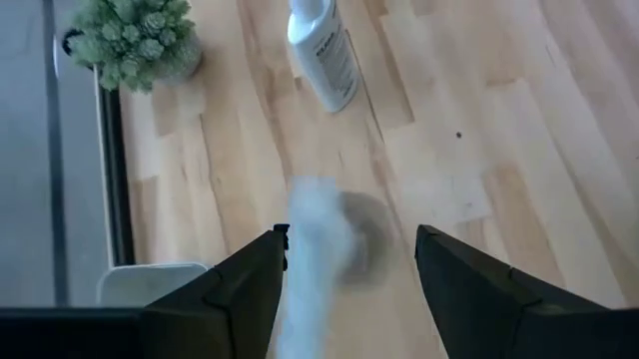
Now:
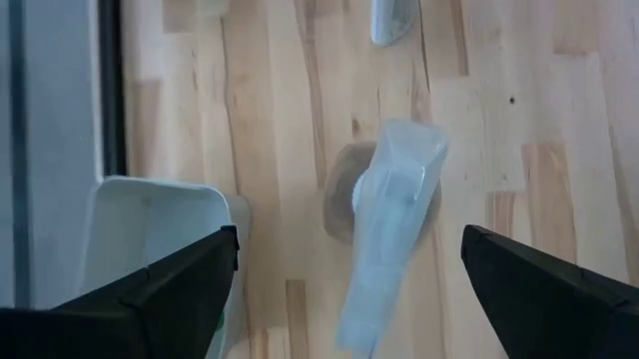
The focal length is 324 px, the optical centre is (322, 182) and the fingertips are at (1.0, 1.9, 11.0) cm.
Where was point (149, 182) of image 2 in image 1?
[149, 267]
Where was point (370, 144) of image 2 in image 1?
[339, 196]
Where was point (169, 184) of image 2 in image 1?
[166, 266]
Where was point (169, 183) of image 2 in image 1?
[167, 265]
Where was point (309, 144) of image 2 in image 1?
[285, 206]
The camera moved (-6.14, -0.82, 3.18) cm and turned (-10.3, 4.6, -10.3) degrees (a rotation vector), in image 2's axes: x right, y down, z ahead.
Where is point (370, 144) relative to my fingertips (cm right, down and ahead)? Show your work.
Match in image 1: (339, 196)
Lens distortion: small
With the camera's turn undone = (339, 196) rotated by (10.3, -4.6, 10.3) degrees = (316, 138)
Parallax in x = 316 - 370 = -54 px
Pixels from centre = 316 - 322 = -6 px
Depth = (focal length × move right - pixels from centre × move ahead) / parallax = (324 × (-6.14) - (-6) × 3.18) / (-54) = (-1989.36 - (-19.08)) / (-54) = -1970.28 / (-54) = 36.5 cm
Right of the camera = (x - centre x) × depth / focal length = (370 - 322) × 36.5 / 324 = 5.4 cm
Down from the camera = (y - centre y) × depth / focal length = (144 - 182) × 36.5 / 324 = -4.3 cm
Offset = (right, down, depth) - fingertips = (5.4, -4.3, 36.5) - (1.0, 1.9, 11.0) = (4.4, -6.2, 25.5) cm
Between the fingers? no
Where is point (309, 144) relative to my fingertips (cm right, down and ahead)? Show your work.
Match in image 1: (285, 206)
Lens distortion: small
With the camera's turn undone = (285, 206) rotated by (10.3, -4.6, 10.3) degrees = (260, 138)
Parallax in x = 260 - 309 = -49 px
Pixels from centre = 260 - 322 = -62 px
Depth = (focal length × move right - pixels from centre × move ahead) / parallax = (324 × (-6.14) - (-62) × 3.18) / (-49) = (-1989.36 - (-197.16)) / (-49) = -1792.2 / (-49) = 36.6 cm
Right of the camera = (x - centre x) × depth / focal length = (309 - 322) × 36.6 / 324 = -1.5 cm
Down from the camera = (y - centre y) × depth / focal length = (144 - 182) × 36.6 / 324 = -4.3 cm
Offset = (right, down, depth) - fingertips = (-1.5, -4.3, 36.6) - (1.0, 1.9, 11.0) = (-2.5, -6.2, 25.6) cm
Between the fingers? no
